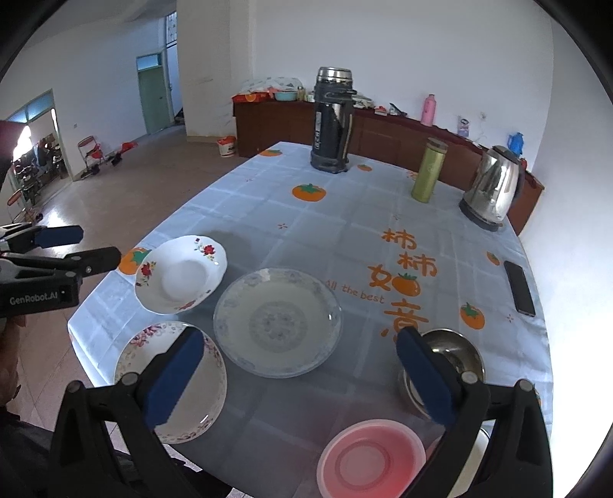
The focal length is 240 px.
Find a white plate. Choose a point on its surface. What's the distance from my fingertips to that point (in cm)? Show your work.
Where the fingertips would meet: at (301, 326), depth ≈ 12.9 cm
White plate: at (277, 320), depth ≈ 33.7 cm
Forward = object depth − fingertip depth = 33.7 − 12.9 = 20.8 cm
Right of the fingertips ≈ -3.3 cm
Down from the fingertips ≈ 4.9 cm
Straight-line distance = √(forward² + right² + down²) = √(20.8² + (-3.3)² + 4.9²) = 21.6 cm
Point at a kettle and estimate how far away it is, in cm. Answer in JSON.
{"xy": [486, 203], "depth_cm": 51.6}
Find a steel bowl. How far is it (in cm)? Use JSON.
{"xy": [450, 343], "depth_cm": 25.8}
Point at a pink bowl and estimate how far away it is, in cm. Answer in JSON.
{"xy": [375, 445], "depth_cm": 21.0}
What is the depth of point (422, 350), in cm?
8.7
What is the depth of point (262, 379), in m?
0.28
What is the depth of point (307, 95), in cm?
215.4
